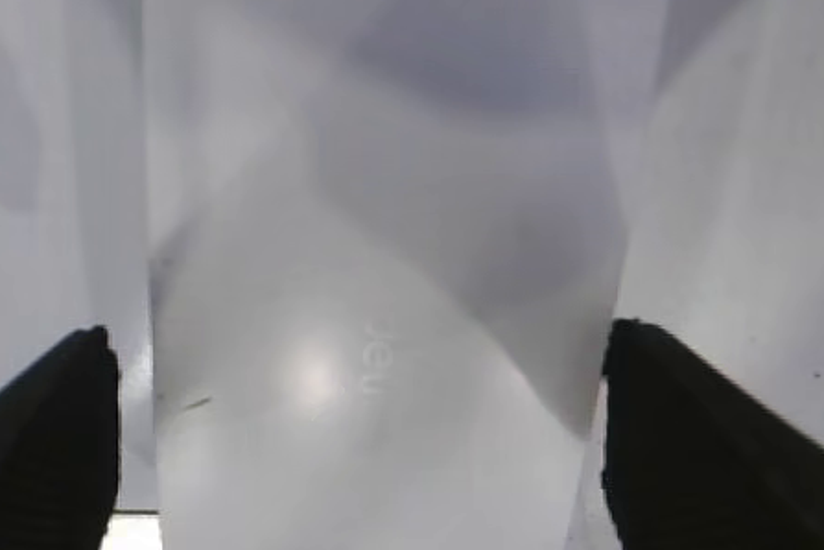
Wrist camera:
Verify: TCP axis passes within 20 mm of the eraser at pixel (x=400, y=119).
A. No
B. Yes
A
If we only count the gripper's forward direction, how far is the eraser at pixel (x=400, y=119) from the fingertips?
0.6 cm.
